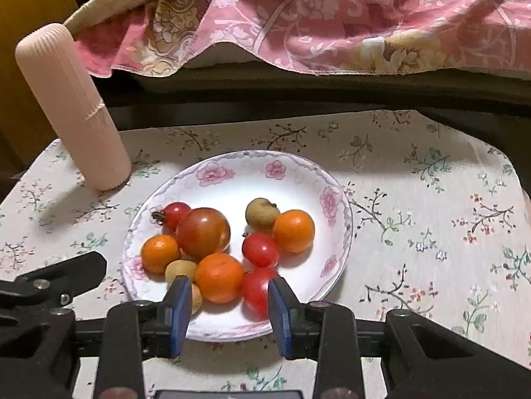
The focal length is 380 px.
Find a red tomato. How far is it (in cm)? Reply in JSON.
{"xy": [259, 248], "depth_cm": 26.6}
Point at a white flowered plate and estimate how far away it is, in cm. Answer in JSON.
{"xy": [228, 181], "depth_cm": 34.5}
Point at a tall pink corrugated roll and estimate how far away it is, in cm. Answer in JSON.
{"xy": [49, 62], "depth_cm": 29.2}
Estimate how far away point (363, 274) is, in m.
0.26
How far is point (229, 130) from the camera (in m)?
0.39
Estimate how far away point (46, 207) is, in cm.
41.0
